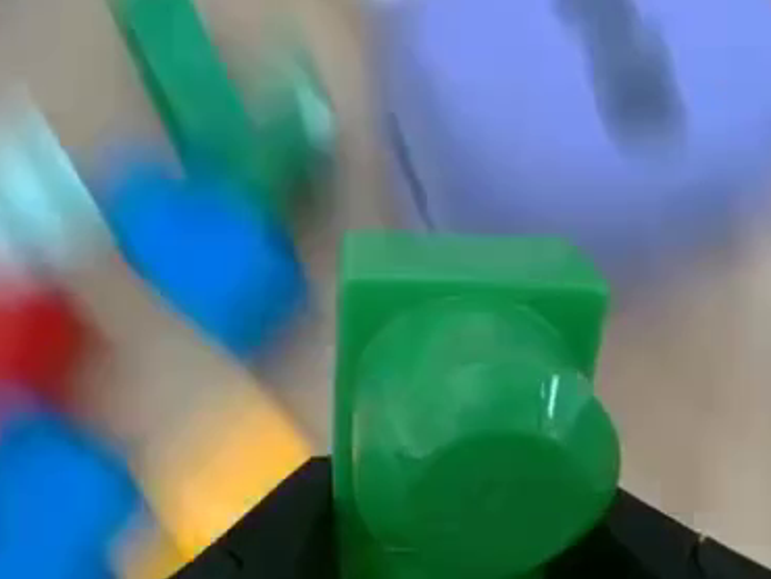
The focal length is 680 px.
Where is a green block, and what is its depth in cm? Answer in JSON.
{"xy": [463, 430], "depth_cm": 6.7}
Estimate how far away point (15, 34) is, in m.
0.235
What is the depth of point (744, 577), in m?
0.065
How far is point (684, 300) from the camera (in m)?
0.208
